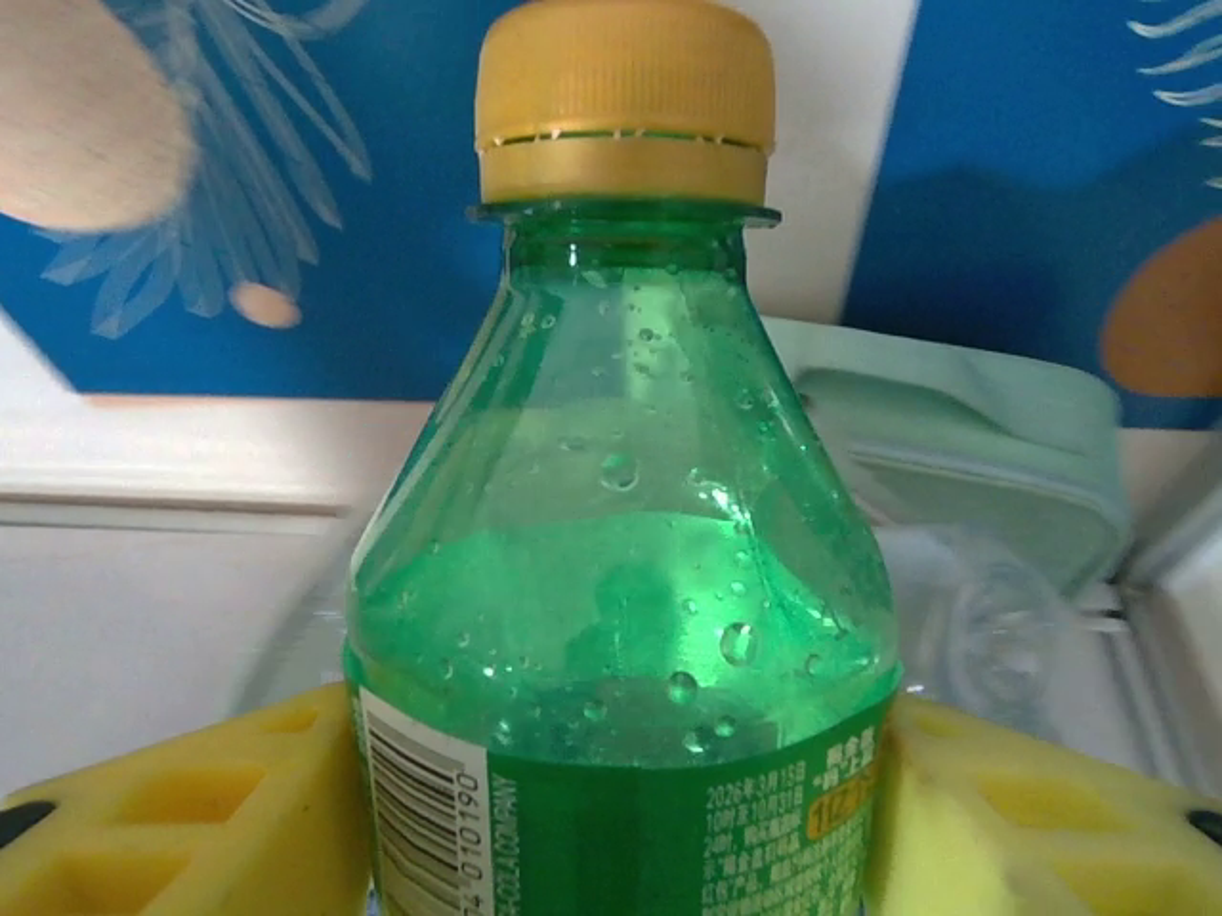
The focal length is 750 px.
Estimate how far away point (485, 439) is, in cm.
7.0
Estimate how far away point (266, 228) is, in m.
0.418
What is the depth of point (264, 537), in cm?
62.6
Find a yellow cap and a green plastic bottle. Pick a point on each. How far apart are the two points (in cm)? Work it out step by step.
Yellow cap: pixel (627, 98), depth: about 6.7 cm
Green plastic bottle: pixel (623, 573), depth: about 6.4 cm
Difference across the image: about 4.2 cm
Depth difference = 6.7 - 6.4 = 0.3 cm
Total distance = sqrt(difference across the image^2 + depth difference^2) = sqrt(4.2^2 + 0.3^2) = 4.2 cm
